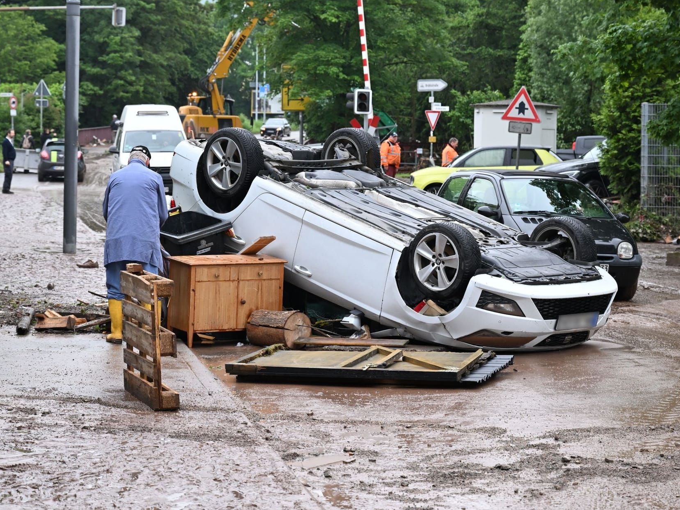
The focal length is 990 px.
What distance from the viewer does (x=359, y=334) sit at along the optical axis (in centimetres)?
937

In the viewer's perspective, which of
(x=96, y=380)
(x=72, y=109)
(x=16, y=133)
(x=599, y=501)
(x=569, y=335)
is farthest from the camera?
(x=16, y=133)

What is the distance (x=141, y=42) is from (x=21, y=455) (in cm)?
7177

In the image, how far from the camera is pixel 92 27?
2753 inches

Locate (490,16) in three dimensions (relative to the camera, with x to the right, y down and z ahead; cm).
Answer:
(860, -1365, 5674)

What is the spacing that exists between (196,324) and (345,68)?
29548mm

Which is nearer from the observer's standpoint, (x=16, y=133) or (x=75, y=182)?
(x=75, y=182)

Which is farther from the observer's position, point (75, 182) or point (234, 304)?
point (75, 182)

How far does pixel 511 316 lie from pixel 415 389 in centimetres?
136

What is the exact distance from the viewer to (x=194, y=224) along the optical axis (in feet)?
35.5

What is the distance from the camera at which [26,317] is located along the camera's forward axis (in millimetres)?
9763

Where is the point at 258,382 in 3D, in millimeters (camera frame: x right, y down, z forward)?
(-644, 1002, 7783)

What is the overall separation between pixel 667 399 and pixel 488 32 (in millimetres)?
52255

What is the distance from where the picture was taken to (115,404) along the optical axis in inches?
264

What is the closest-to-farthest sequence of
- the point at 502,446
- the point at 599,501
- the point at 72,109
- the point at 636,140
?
the point at 599,501 < the point at 502,446 < the point at 72,109 < the point at 636,140

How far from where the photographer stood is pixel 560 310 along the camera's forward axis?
879cm

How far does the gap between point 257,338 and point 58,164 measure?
88.0 feet

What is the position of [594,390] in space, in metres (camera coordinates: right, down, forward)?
(1.93, 1.03, 7.53)

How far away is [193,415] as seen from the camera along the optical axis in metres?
6.49

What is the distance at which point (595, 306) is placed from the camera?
902cm

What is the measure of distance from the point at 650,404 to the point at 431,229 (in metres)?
2.56

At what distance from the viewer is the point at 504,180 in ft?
42.2

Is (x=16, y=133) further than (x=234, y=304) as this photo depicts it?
Yes
